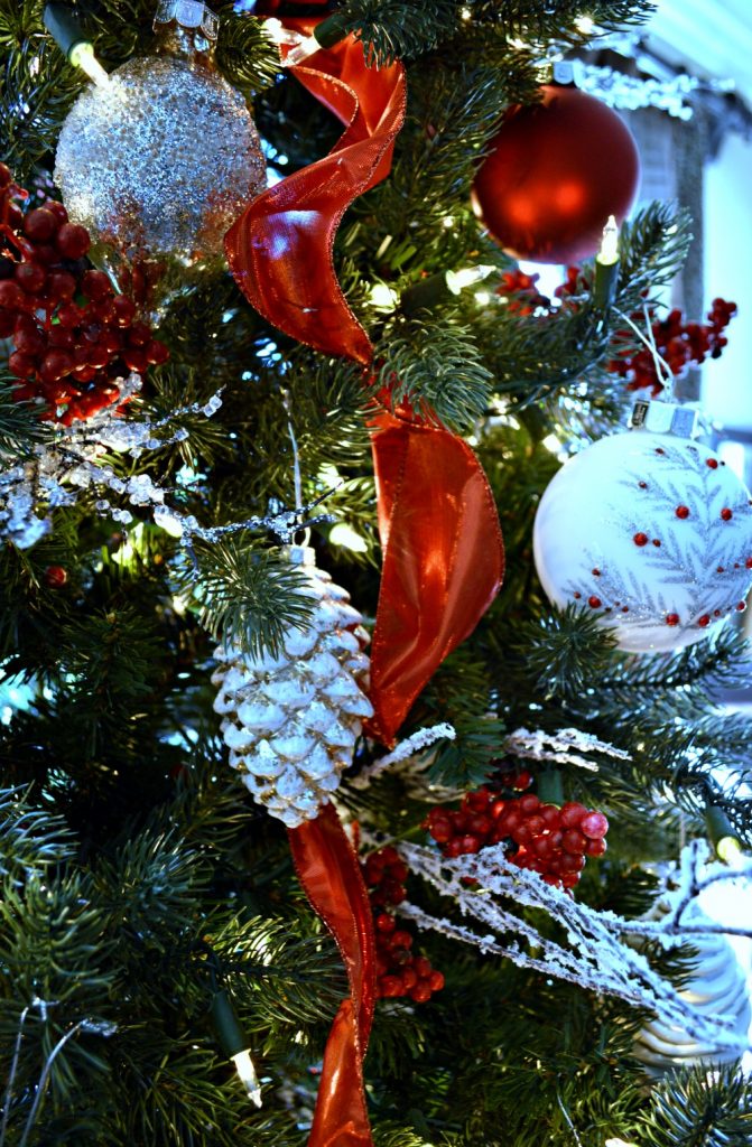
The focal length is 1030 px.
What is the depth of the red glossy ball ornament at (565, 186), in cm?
63.5
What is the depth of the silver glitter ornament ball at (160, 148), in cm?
46.2
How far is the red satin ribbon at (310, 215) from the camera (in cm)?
47.1
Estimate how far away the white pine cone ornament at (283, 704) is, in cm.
46.6
